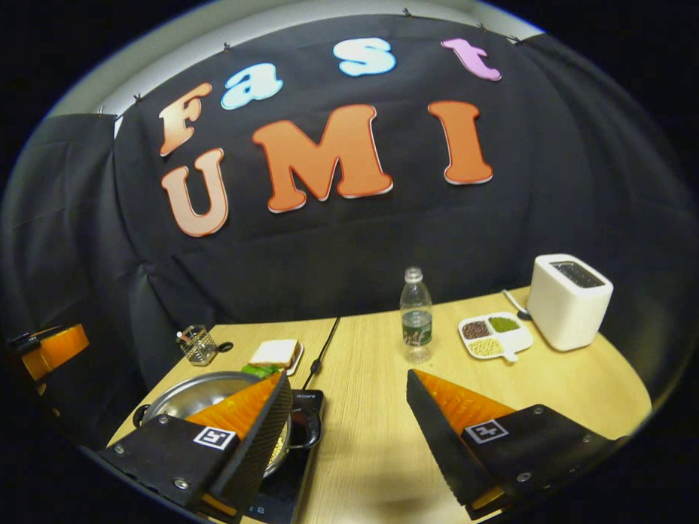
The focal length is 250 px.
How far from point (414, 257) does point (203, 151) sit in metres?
0.722

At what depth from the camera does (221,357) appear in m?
0.533

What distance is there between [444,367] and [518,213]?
544 mm

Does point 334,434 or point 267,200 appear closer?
point 334,434

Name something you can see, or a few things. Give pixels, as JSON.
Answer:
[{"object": "induction cooktop", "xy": [293, 476]}]

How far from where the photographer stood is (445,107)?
50.2cm

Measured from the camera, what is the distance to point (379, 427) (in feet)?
0.966

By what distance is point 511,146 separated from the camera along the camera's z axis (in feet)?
1.700

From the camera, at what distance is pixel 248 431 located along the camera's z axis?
7.3cm

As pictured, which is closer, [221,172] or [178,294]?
[221,172]

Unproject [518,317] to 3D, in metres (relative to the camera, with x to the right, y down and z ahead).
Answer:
(0.410, 0.146, 0.465)

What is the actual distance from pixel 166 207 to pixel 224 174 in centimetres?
25.5

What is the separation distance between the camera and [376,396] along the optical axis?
1.203 feet

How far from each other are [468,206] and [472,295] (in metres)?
0.312

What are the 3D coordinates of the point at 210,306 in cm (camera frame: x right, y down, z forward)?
(-50.6, 17.8, 76.3)

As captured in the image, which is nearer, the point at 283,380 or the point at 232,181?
the point at 283,380

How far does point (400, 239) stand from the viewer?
25.62 inches

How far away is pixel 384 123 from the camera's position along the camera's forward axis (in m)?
0.538
